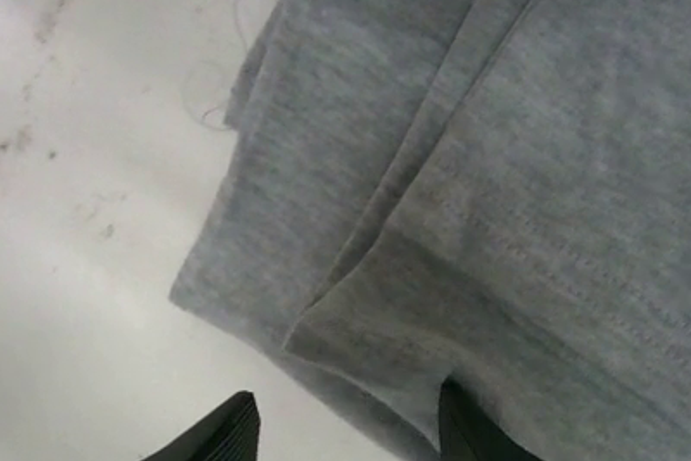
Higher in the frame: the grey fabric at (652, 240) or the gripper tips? The grey fabric at (652, 240).
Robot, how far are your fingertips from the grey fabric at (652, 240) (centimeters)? About 7.1 cm.
